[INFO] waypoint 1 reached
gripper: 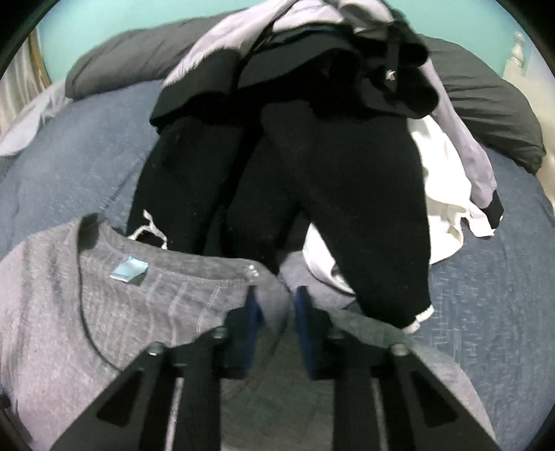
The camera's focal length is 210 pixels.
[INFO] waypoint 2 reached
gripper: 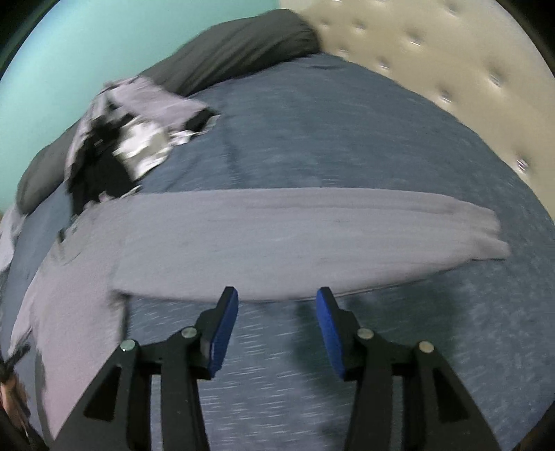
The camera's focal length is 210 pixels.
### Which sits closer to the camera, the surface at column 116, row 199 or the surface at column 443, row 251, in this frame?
surface at column 443, row 251

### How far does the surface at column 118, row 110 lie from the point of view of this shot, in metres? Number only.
0.369

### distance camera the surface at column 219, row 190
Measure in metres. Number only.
0.276

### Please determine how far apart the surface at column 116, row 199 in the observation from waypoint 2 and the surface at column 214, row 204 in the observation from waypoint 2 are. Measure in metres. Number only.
0.253

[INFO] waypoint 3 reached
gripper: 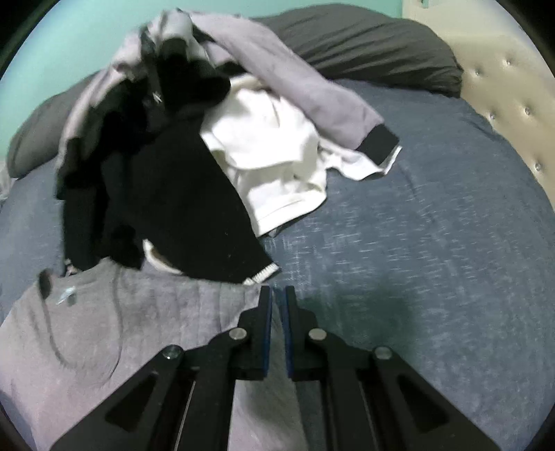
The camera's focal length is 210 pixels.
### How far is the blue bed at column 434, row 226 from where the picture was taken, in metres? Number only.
0.186

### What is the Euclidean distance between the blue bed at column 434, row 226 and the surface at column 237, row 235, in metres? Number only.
0.204

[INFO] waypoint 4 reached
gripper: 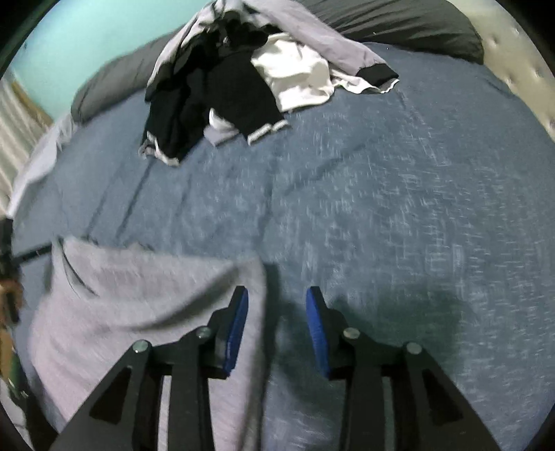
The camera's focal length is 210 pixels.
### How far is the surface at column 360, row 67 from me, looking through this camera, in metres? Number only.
0.249

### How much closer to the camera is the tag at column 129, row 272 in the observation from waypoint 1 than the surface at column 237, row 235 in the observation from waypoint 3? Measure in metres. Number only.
0.040

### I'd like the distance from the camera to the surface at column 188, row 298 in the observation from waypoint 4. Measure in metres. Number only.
0.157

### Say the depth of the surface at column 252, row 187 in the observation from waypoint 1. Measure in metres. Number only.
0.137

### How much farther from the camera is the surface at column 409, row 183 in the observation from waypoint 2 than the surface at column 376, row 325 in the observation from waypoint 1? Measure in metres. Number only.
0.109

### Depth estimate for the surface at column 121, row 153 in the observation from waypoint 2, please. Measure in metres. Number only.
0.364

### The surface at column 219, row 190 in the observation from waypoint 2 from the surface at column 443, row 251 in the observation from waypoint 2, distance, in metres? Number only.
0.273

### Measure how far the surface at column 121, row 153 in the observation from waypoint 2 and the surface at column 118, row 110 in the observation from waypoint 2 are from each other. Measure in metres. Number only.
0.156

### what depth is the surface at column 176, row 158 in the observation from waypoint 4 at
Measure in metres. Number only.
0.268

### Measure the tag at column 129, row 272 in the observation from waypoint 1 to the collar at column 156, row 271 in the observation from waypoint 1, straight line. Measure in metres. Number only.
0.024

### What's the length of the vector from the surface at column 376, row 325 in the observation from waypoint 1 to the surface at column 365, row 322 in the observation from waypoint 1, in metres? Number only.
0.007

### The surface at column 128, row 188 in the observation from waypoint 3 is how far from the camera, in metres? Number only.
0.145

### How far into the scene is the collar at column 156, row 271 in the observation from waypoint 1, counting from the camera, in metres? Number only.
0.130

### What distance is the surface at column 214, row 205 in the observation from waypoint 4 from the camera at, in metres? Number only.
0.213

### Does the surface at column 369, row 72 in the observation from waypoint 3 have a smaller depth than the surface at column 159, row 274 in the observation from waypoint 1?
No.

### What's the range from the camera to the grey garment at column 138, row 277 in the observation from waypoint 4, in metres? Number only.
0.173

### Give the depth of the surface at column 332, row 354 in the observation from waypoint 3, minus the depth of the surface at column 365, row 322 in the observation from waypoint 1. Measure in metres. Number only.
-0.044

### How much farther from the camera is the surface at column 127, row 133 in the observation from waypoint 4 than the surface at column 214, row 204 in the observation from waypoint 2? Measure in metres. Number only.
0.137

